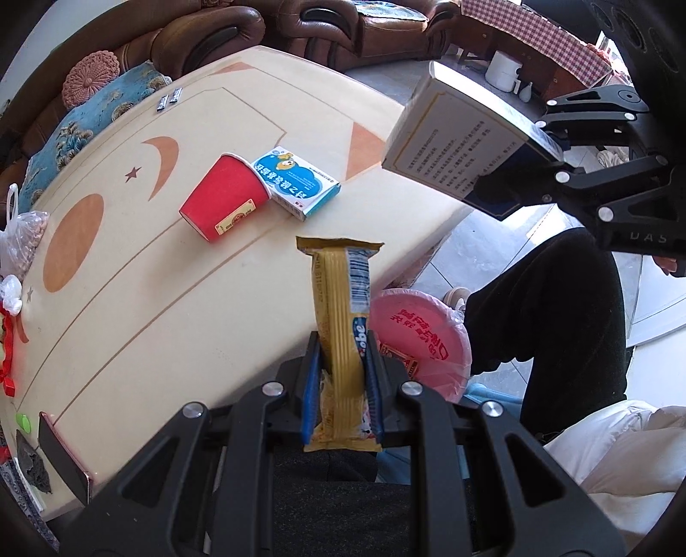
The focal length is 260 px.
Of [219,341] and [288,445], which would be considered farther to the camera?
[219,341]

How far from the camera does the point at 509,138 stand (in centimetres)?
8.6

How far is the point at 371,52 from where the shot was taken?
44.92 inches

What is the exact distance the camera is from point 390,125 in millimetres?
368

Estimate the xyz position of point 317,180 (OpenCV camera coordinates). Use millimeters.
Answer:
(-29, -108, 284)

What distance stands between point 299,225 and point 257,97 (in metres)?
0.327

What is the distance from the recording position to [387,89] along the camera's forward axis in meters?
1.207

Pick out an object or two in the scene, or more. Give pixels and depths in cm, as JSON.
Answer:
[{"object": "red paper cup", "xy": [221, 202], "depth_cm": 24.0}, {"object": "blue-and-white box", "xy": [296, 182], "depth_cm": 28.1}, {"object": "yellow snack wrapper", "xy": [341, 309], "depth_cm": 10.5}, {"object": "pink-lined bin", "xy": [422, 339], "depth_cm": 56.8}]

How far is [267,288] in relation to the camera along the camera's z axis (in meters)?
0.257

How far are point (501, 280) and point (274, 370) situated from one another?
0.467 meters

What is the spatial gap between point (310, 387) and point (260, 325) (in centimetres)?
17.6

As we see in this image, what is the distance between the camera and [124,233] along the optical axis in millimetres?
280

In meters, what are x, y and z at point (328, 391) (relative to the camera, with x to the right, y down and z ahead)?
(-0.006, 0.047, 0.101)

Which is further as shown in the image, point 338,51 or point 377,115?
point 338,51

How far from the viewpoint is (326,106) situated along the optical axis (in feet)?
1.261

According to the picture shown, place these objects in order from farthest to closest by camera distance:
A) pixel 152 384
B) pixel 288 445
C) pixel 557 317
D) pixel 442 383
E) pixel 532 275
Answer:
pixel 442 383
pixel 532 275
pixel 557 317
pixel 152 384
pixel 288 445

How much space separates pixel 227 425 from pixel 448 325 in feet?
1.471

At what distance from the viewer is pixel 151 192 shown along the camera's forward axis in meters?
0.308
